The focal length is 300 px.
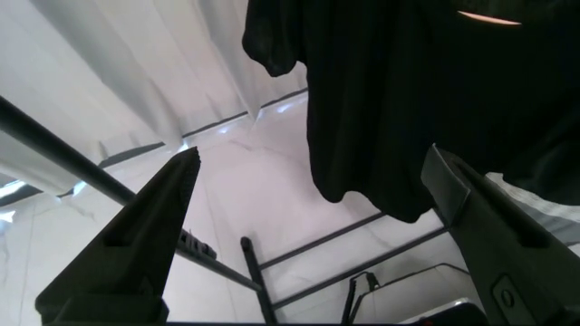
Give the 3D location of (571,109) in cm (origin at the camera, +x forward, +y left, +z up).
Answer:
(28.5, -27.6, 5.5)

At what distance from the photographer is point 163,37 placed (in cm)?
104.6

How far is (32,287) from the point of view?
1.174 meters

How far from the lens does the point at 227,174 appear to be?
132.0 cm

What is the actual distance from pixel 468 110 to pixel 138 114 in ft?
3.988

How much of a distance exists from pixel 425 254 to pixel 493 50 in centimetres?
92.2

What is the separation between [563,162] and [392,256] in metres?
0.801

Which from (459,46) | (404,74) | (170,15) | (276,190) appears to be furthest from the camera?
(276,190)

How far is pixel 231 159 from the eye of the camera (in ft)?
4.447

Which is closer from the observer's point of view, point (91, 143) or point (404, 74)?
point (404, 74)

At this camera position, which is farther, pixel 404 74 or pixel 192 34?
pixel 192 34

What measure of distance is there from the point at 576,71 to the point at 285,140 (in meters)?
1.141

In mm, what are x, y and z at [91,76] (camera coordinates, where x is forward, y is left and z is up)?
(1027, 702, 316)

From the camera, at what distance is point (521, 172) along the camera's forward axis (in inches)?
14.42

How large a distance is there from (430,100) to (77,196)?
1.569m

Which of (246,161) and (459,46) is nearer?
(459,46)

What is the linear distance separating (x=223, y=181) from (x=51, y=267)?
31.22 inches

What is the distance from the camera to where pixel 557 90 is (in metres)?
0.278

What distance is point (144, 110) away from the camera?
122.7 centimetres

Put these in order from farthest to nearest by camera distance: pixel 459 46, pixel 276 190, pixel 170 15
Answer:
1. pixel 276 190
2. pixel 170 15
3. pixel 459 46

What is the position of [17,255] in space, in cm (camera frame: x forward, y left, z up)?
(125.2, 117.9, -39.2)

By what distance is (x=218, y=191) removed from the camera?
1.282 meters

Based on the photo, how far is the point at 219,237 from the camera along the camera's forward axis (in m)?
1.176
